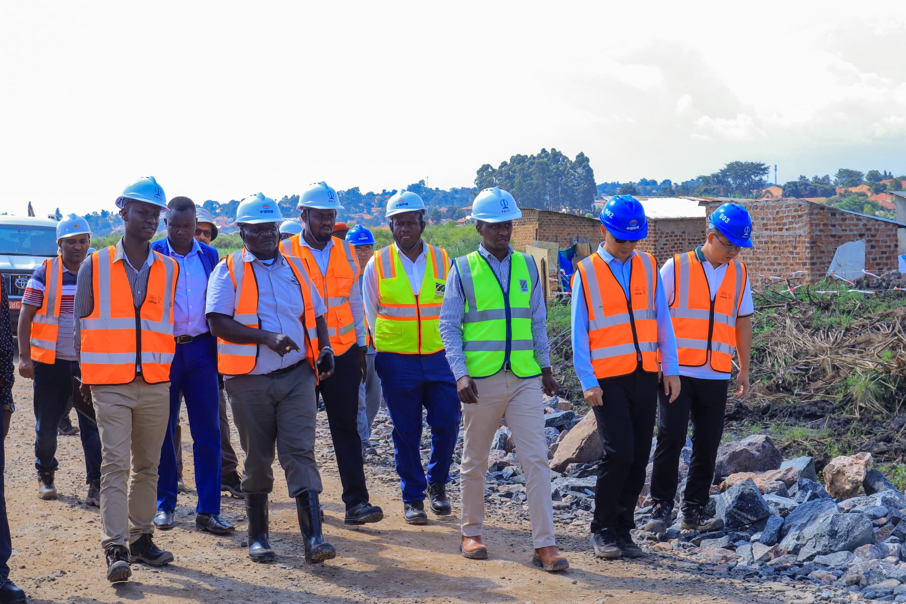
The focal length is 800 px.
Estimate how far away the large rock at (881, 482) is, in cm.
617.2
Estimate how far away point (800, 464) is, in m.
6.484
